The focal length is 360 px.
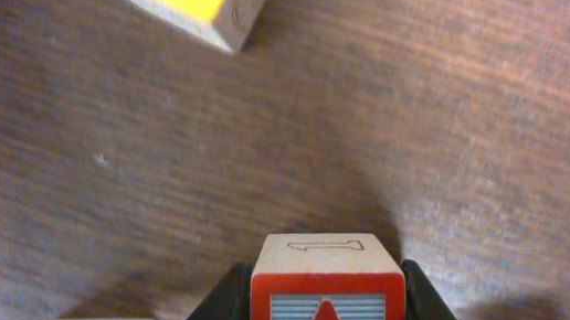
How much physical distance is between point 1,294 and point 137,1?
0.297 ft

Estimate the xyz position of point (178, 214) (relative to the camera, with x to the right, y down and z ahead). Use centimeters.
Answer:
(-3.0, 1.5, 10.3)

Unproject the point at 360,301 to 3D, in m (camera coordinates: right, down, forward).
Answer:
(0.015, 0.027, 0.068)

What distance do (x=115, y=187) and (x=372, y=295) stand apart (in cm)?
7.5

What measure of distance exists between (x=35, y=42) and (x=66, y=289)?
0.070m

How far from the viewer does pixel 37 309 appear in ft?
0.349

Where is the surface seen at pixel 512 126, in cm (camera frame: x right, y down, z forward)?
(6.5, -1.0, 9.9)

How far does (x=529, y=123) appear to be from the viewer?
9.9 centimetres

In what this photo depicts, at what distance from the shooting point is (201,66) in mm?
99

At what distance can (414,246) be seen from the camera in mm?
102

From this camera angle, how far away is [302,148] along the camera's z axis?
0.101 metres

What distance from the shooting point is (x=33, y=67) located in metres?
0.100

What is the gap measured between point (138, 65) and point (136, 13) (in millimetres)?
14

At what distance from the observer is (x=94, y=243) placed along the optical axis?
0.104m

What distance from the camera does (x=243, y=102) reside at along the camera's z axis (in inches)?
3.93

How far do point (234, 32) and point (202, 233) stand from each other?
0.056 meters

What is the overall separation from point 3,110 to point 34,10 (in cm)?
2.9

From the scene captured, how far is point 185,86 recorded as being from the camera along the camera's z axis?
10.0cm
